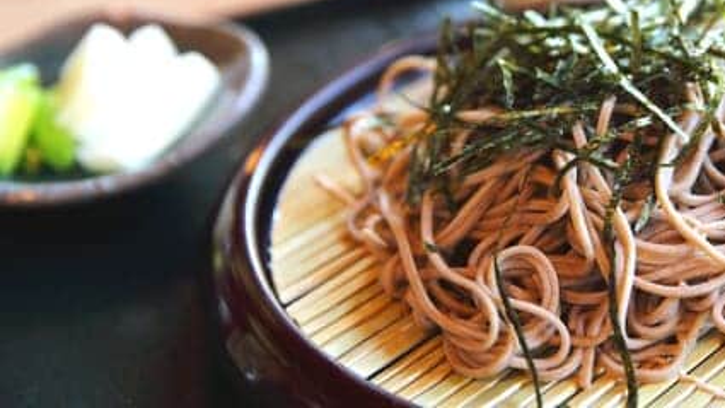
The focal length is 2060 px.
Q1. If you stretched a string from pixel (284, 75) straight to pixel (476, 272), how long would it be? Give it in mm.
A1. 170 mm.

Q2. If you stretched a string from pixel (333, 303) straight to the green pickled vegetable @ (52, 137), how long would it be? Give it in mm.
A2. 127 mm.

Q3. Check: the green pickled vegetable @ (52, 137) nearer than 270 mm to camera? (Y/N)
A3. N.

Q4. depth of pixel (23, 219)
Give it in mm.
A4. 637 mm.

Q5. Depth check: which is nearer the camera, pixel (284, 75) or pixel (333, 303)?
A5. Pixel (333, 303).

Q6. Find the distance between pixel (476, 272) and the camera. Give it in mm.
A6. 551 mm.

